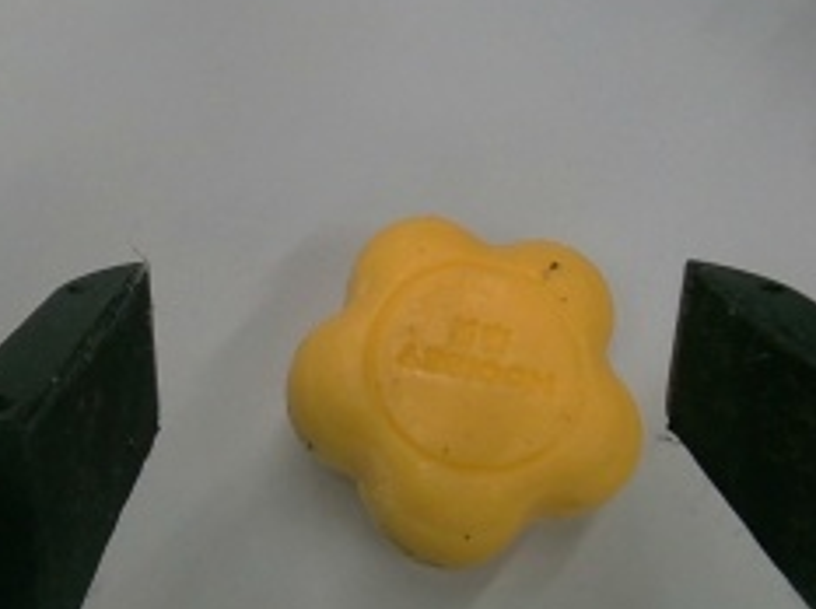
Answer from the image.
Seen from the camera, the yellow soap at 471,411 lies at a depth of 12.7 cm.
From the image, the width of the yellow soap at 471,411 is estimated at 5.9 cm.
